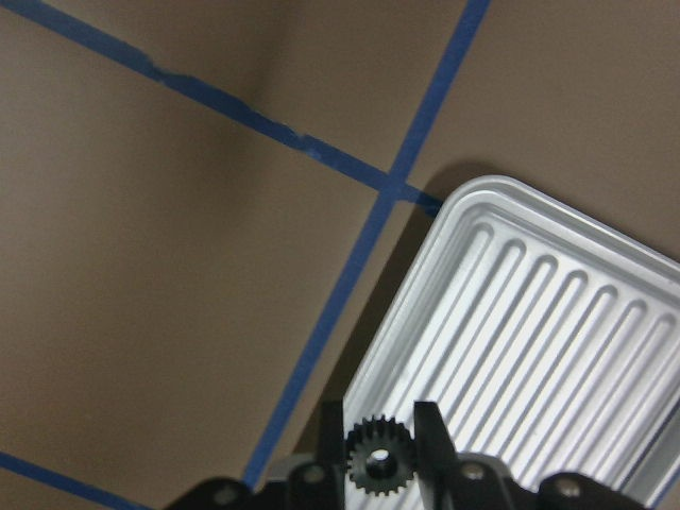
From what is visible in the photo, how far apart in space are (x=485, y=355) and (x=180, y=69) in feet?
0.720

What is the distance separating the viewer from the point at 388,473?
0.479 ft

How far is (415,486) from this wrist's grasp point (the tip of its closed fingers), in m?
0.164

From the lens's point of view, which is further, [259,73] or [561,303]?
[561,303]

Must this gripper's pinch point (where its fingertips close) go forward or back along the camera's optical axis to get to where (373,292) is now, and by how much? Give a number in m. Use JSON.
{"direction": "forward", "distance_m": 0.109}

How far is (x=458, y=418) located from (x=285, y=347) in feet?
0.358

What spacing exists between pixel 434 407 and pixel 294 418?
0.153 meters

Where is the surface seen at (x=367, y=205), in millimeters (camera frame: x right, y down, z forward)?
(13, -26, 258)

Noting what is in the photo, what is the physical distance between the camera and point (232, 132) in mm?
246

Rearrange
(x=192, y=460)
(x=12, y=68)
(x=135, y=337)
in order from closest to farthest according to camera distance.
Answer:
(x=12, y=68), (x=135, y=337), (x=192, y=460)

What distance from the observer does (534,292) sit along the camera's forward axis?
0.888 feet

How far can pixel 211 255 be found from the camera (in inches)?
10.29

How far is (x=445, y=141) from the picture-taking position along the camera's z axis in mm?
251

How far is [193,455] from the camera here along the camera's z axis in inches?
11.44

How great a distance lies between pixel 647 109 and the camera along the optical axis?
250 mm

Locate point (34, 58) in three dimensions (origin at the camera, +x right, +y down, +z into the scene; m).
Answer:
(-0.146, -0.093, 0.234)

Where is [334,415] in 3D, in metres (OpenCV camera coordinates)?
(-0.002, 0.048, 0.147)

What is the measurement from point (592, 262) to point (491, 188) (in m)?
0.073

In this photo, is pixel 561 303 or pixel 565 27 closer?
pixel 565 27

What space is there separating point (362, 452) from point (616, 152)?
0.679ft

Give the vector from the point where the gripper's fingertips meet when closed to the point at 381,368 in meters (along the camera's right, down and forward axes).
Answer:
(0.011, 0.006, 0.119)

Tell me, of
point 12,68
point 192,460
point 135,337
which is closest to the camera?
point 12,68

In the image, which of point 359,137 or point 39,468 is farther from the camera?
point 39,468

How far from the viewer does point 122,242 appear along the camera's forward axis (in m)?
0.258

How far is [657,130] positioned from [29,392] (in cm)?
36.8

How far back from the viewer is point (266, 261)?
0.263m

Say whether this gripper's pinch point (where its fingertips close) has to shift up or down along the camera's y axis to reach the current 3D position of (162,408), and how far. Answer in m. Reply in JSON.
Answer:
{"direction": "down", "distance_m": 0.030}
